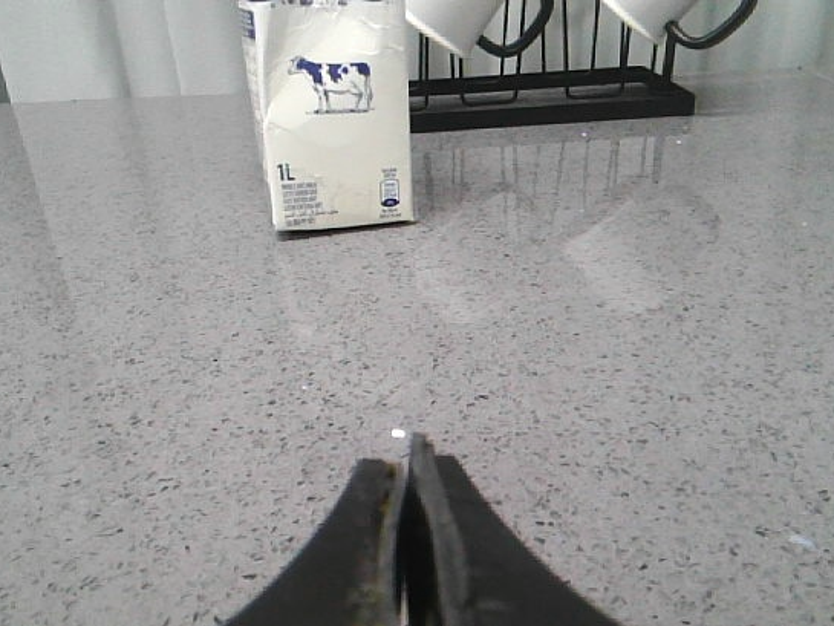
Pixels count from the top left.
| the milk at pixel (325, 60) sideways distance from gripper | 0.03 metres to the left |
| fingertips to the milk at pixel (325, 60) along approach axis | 0.28 metres |
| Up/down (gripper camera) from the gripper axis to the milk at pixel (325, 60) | up |
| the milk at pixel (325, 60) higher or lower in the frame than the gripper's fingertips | higher |
